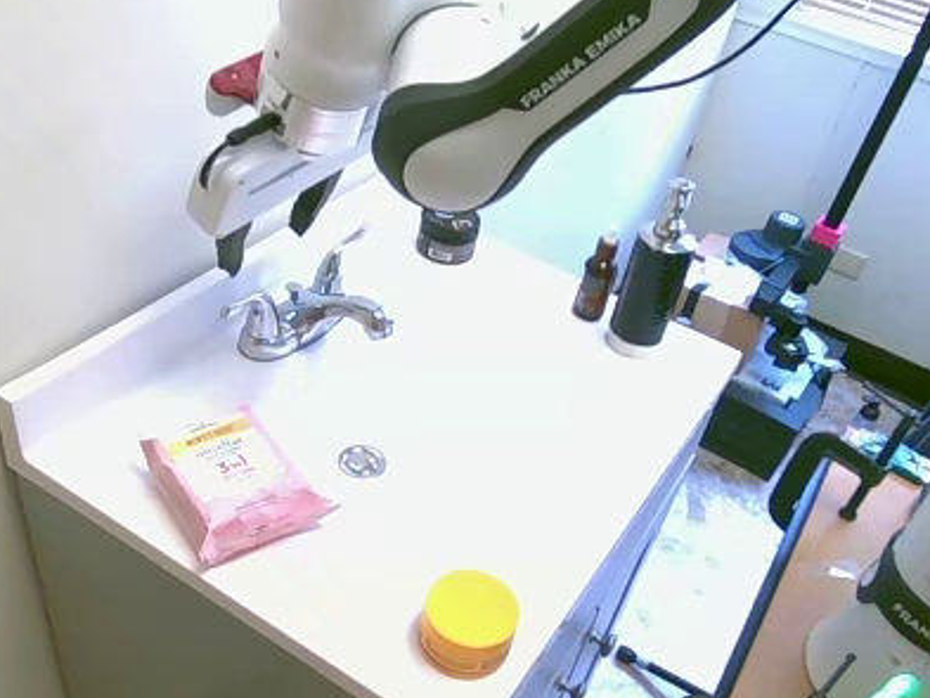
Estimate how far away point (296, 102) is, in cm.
66.6
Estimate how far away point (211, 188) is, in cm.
69.6
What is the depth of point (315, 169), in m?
0.77
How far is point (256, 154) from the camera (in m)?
0.69
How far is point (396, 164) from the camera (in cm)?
60.0
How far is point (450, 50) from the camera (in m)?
0.60
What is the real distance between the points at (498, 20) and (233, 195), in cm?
22.6
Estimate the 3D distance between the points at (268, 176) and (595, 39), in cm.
29.1
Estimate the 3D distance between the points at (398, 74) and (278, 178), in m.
0.16
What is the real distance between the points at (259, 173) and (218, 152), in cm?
4.0
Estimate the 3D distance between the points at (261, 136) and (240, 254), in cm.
14.8
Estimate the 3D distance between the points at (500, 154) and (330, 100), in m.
0.15
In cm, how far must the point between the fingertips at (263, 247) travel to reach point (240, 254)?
6.2
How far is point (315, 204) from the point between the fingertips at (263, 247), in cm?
6.4
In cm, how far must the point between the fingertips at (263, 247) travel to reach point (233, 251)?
6.8
